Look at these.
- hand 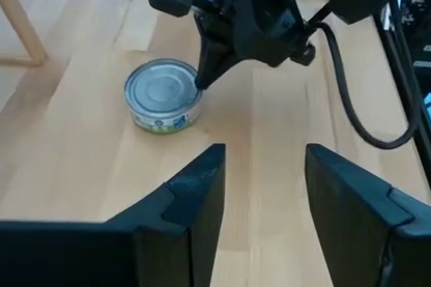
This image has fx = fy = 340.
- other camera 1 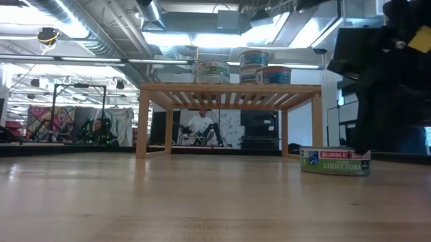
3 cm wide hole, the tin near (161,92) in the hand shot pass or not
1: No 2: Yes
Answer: 1
